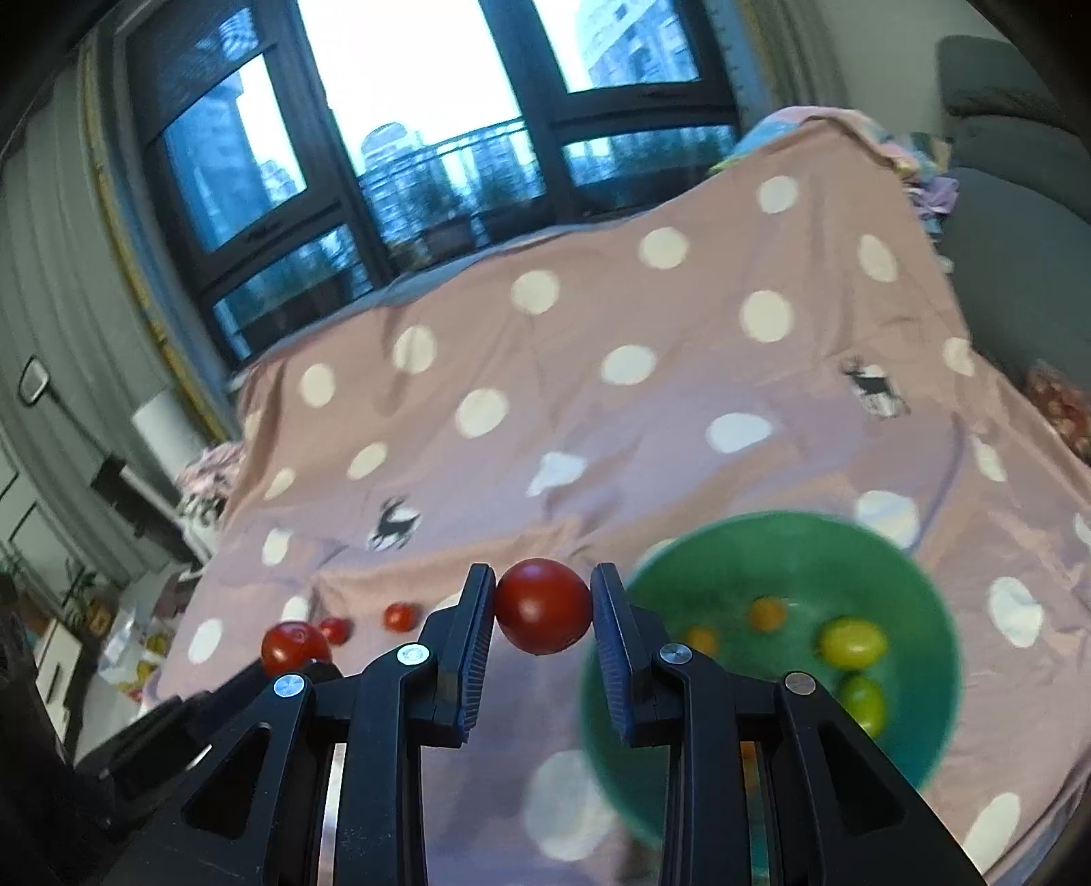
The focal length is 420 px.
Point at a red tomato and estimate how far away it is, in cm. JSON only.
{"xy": [539, 604], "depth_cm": 11.2}
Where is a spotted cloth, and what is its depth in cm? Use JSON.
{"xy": [759, 343], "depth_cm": 45.9}
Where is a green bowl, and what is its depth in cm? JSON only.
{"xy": [827, 567], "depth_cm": 21.7}
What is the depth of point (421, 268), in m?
1.18
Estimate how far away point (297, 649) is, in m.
0.11
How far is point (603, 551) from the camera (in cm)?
31.0
